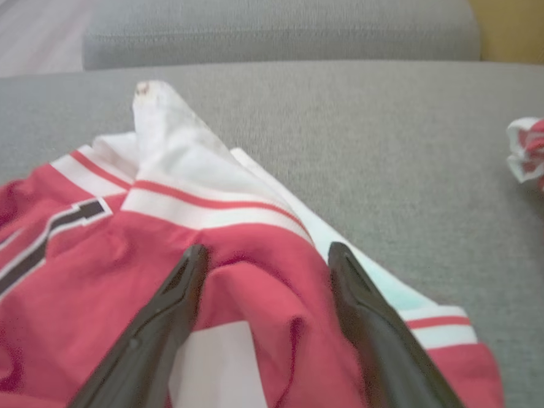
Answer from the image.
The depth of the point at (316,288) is 9 centimetres.
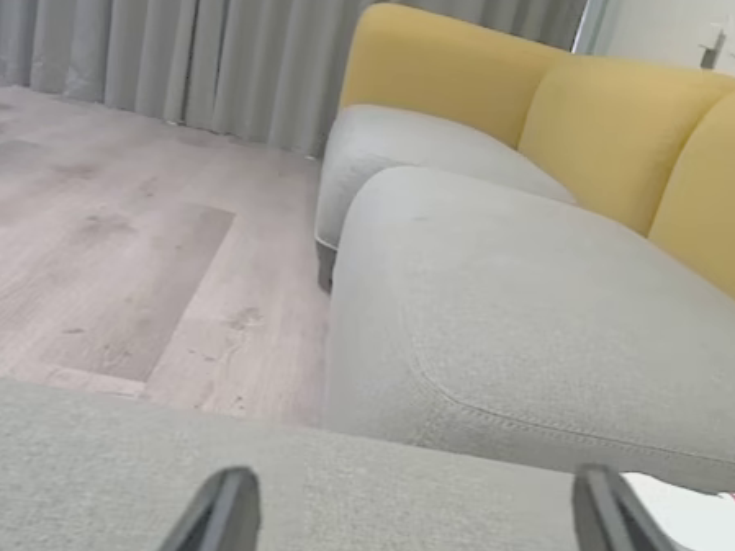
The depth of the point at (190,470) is 34 centimetres.
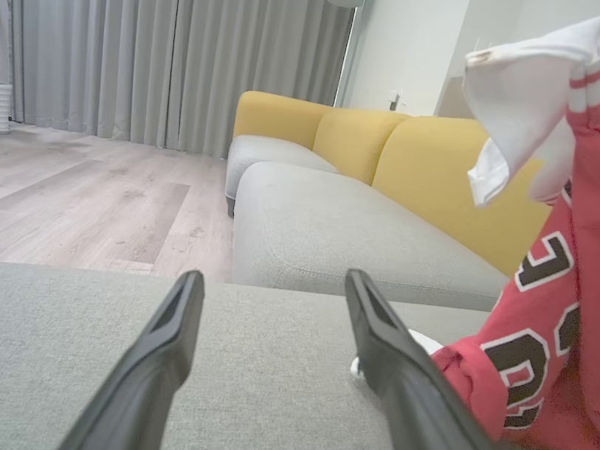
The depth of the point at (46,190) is 161 centimetres.
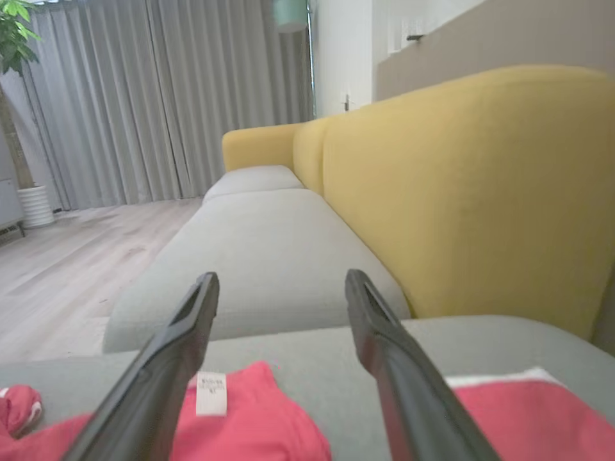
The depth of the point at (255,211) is 106 centimetres.
